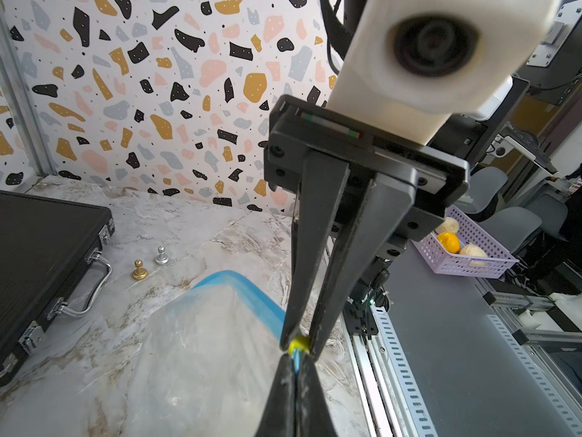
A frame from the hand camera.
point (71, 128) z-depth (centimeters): 61.6
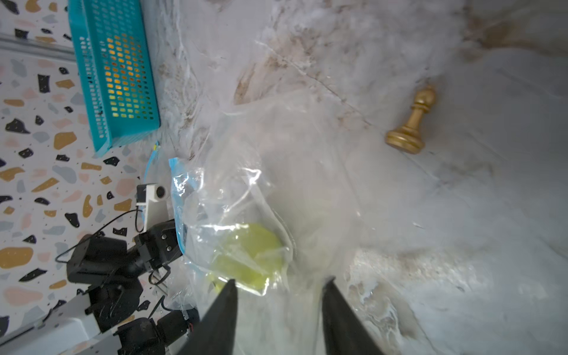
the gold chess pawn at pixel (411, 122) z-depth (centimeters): 13.6
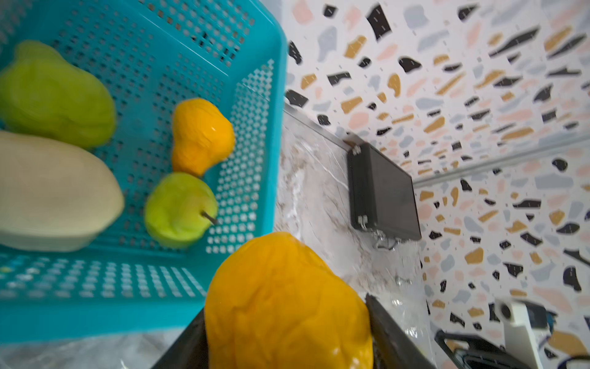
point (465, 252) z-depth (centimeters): 71.6
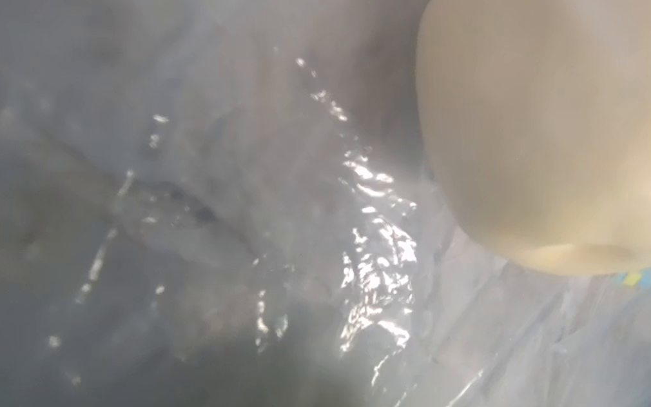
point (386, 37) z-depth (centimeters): 10.0
